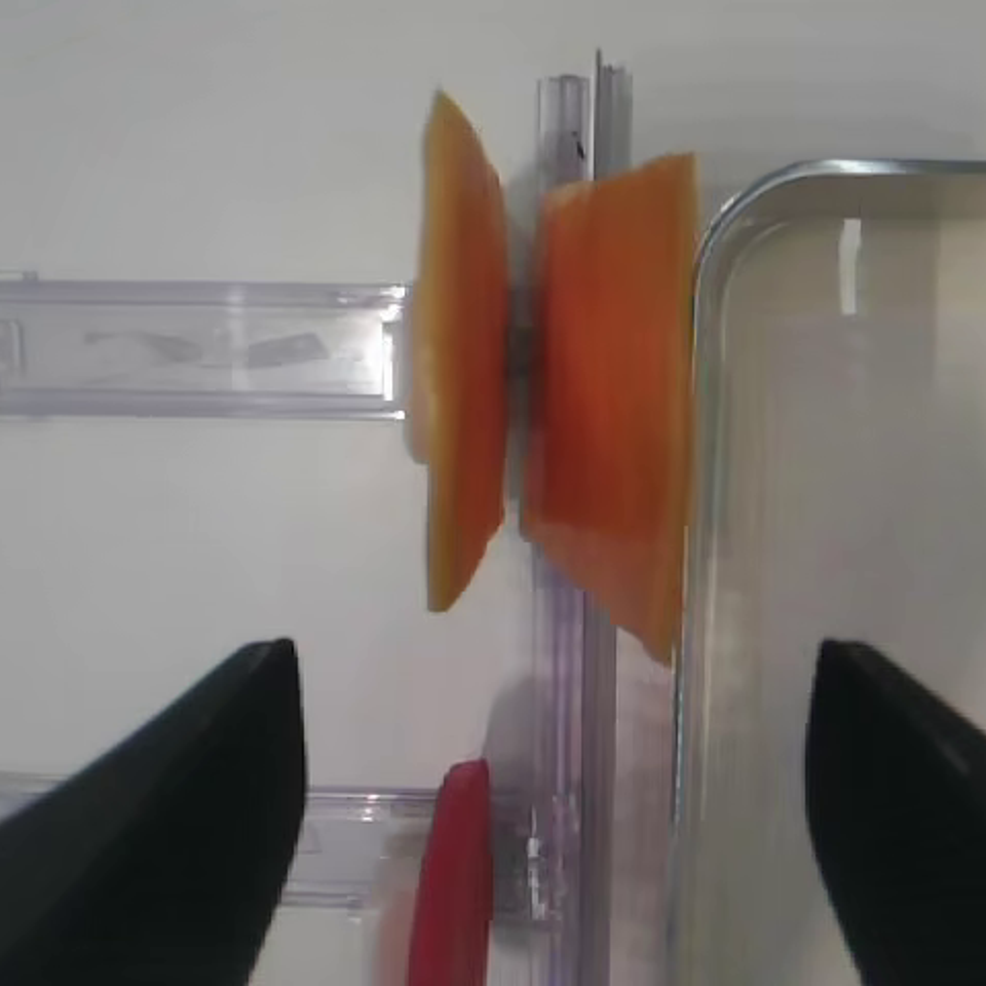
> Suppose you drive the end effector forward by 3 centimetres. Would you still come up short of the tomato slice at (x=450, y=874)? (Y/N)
Y
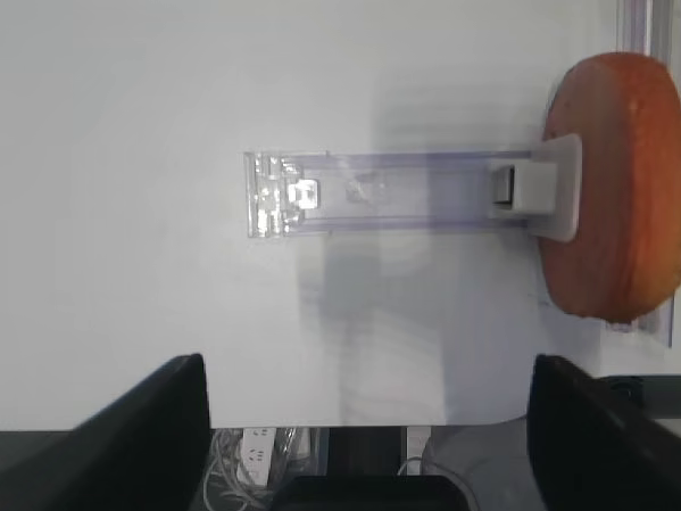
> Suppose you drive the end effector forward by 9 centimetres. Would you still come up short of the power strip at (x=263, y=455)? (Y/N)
Y
